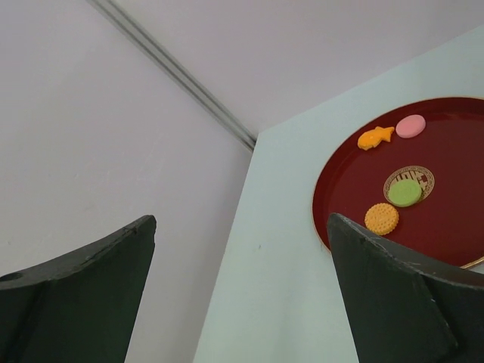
If the image were rotated by four quarter turns, would the green cookie sit on the right or left?
Answer: Right
Shifting the gripper to the camera's right: is that moving closer to the green cookie?
Answer: Yes
